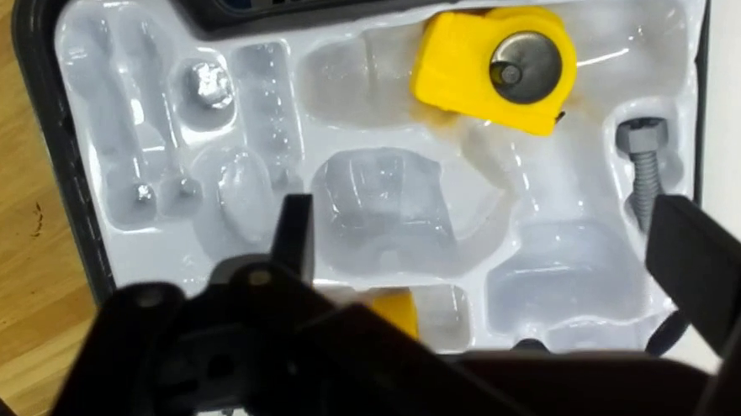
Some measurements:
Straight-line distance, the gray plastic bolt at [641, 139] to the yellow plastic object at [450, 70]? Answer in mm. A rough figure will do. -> 85 mm
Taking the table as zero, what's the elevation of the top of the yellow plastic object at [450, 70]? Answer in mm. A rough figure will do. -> 156 mm
